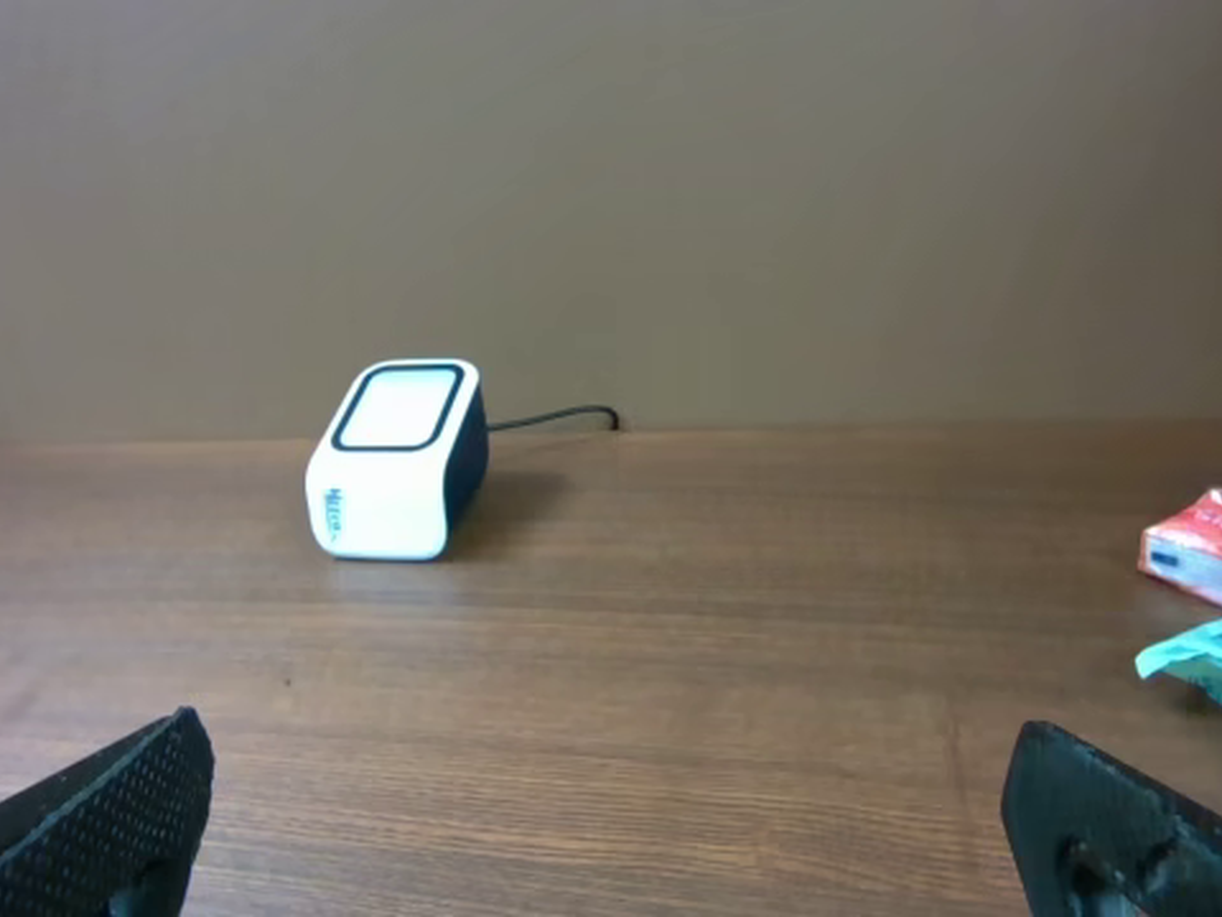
1. Quick check: the white-rimmed scanner wider than 0.054 m? Answer in JSON.
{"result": true}
2. How far from the camera would you say the white-rimmed scanner is, in m? Answer in JSON.
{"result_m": 0.480}
